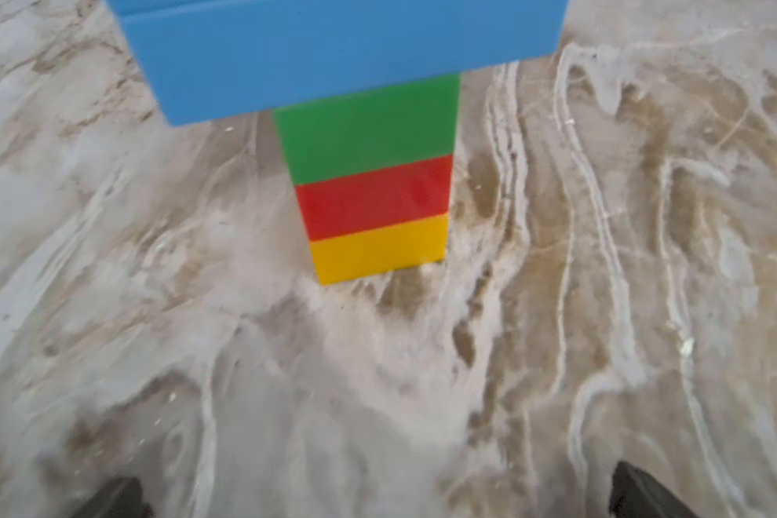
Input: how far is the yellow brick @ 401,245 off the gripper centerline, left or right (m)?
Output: right by 0.005m
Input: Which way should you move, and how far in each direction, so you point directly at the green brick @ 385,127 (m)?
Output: right by 0.001m and up by 0.057m
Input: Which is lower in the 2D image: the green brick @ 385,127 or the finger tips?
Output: the finger tips
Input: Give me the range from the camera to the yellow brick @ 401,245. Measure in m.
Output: 0.123m
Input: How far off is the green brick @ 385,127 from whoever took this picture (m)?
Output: 0.093m
